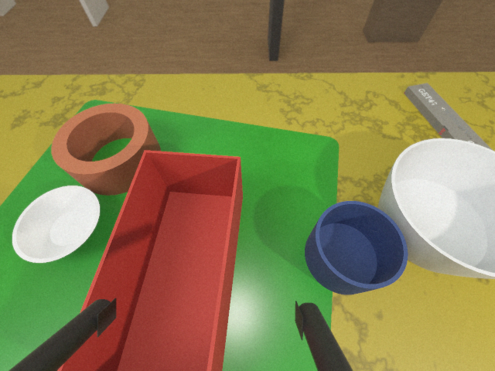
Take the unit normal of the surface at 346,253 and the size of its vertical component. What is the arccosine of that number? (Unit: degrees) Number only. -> 0
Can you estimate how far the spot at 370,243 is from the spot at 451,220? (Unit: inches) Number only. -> 3.9
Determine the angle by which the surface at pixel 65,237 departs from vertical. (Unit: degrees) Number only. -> 90
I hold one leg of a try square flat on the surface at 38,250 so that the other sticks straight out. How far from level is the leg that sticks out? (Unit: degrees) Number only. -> 43
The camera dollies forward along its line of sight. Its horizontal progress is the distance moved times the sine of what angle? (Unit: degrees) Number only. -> 30
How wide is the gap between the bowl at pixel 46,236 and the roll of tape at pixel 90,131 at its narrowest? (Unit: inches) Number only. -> 0.2
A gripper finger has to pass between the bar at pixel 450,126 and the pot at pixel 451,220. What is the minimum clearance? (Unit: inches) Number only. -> 2.1
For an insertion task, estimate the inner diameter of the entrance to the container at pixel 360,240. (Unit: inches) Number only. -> 2.8
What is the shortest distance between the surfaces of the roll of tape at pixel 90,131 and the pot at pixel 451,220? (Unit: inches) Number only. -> 10.4
